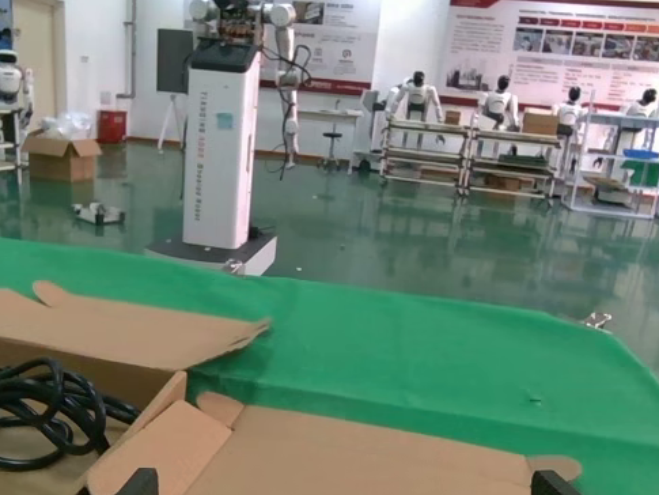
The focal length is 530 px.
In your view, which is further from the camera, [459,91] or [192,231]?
[459,91]

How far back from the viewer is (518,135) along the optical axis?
593.3cm

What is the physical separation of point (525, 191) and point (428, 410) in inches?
239.82

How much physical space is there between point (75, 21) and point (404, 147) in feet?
13.50

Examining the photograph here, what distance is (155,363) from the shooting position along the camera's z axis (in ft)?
1.44

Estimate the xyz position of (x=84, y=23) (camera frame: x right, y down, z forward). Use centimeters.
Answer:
(-290.9, -266.1, 622.4)

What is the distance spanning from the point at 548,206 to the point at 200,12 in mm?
4555

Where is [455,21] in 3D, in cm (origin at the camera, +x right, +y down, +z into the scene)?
(146.2, -262.7, 629.6)

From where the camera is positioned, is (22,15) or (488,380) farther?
(22,15)

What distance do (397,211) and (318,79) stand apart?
240.7 centimetres

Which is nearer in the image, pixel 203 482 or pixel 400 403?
pixel 203 482

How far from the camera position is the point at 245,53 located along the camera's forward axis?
2490 mm

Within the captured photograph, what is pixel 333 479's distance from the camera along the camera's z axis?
378 millimetres

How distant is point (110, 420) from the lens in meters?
0.42

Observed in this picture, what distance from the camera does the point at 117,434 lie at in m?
0.40

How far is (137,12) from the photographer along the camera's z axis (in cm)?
671.9

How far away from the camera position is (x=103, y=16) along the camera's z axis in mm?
6426

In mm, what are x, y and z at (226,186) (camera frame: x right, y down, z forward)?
(-509, -297, 2609)

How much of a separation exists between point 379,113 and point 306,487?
6.38 metres

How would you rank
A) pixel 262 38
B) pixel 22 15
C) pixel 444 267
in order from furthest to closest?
pixel 22 15 > pixel 444 267 > pixel 262 38

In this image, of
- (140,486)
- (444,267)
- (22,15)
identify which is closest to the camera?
(140,486)

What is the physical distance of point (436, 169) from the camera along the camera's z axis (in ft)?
20.70

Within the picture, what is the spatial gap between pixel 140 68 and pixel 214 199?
507.0cm
